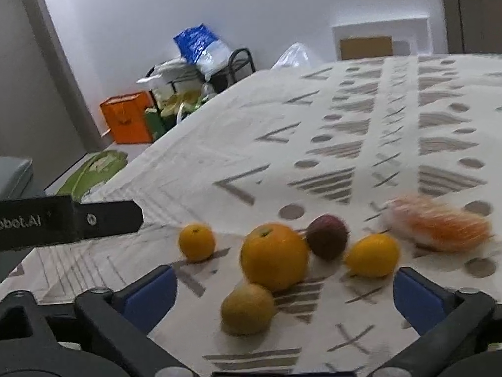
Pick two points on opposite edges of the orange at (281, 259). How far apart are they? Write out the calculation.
Physical span ≈ 3.7 cm
Endpoints: (242, 244), (306, 269)
Apparent span = sqrt((306 - 242)^2 + (269 - 244)^2) = 69 px
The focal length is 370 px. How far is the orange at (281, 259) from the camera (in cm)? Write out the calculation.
Distance from the camera = focal length * physical span / apparent span = 370 * 3.7 / 69 = 19.8 cm
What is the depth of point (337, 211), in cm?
24.8
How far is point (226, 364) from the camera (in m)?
0.168
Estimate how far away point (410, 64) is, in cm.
43.8
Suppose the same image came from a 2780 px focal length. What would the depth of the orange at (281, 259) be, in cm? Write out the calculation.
Distance from the camera = focal length * physical span / apparent span = 2780 * 3.7 / 69 = 149.1 cm
